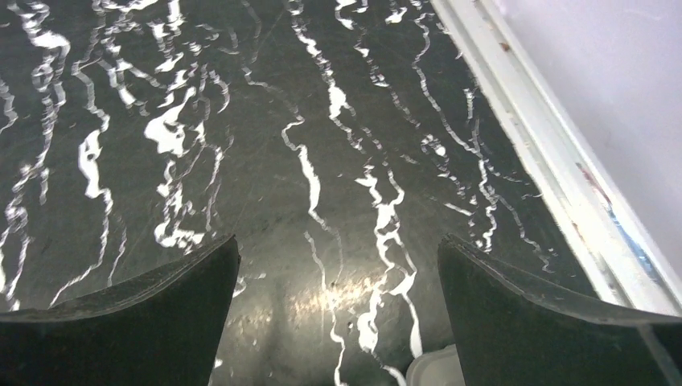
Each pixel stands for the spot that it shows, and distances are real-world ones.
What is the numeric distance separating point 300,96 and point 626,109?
0.231 meters

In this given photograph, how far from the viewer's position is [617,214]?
253mm

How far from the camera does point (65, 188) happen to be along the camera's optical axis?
231mm

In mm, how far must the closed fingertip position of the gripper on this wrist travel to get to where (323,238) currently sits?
74

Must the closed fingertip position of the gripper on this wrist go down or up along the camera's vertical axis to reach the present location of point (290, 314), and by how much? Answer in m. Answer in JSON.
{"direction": "down", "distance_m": 0.050}

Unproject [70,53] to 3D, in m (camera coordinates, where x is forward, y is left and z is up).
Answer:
(0.277, 0.218, 0.115)

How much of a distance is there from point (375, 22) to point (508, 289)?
0.892ft

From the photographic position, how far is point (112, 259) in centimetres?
21.3

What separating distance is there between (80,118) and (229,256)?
206mm

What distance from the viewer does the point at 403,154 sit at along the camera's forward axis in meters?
0.247

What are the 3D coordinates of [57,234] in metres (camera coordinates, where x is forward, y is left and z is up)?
(0.219, 0.180, -0.024)

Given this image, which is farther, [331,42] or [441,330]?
[331,42]

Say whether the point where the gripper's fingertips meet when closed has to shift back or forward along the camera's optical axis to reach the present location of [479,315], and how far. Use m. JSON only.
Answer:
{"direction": "back", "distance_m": 0.046}

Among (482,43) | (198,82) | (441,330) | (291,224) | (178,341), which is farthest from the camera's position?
(482,43)

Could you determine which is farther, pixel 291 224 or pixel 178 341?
pixel 291 224

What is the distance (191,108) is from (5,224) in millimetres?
138

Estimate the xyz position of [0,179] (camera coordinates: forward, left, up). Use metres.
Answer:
(0.232, 0.230, 0.011)

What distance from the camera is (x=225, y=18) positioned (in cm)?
29.5

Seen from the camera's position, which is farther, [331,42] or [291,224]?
[331,42]

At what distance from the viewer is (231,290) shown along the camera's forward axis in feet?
0.457

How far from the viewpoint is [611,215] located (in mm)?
252

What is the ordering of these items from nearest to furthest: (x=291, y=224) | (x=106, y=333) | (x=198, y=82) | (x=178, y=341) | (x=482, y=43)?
(x=106, y=333) → (x=178, y=341) → (x=291, y=224) → (x=198, y=82) → (x=482, y=43)

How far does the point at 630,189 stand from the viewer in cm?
25.2

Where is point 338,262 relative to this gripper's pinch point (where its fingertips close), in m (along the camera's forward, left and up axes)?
(0.067, 0.000, -0.022)

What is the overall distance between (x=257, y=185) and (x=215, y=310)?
0.124 m

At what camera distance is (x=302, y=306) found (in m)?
0.206

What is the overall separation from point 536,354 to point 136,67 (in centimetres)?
31.5
